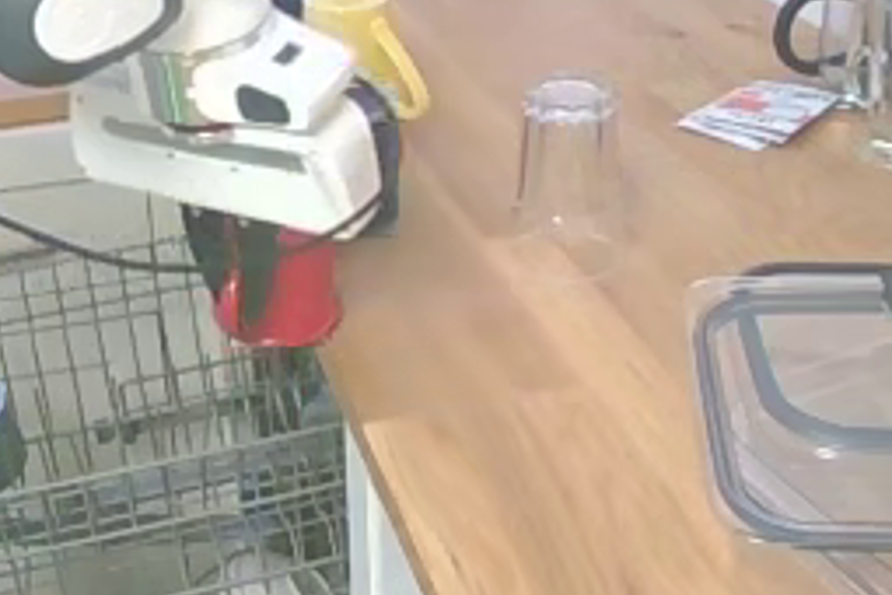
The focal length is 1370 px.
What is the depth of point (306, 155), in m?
0.759
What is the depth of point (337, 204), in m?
0.766
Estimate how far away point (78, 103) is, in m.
0.831
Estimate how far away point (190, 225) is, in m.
0.851
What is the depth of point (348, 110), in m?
0.770
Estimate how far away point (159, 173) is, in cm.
82.9
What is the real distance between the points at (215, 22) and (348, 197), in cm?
12.4
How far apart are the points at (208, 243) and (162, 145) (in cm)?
7.6
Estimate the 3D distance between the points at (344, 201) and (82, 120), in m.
0.180
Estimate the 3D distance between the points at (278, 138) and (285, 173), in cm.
3.2
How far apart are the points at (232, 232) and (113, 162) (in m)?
0.086
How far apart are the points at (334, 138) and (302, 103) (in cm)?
3.4
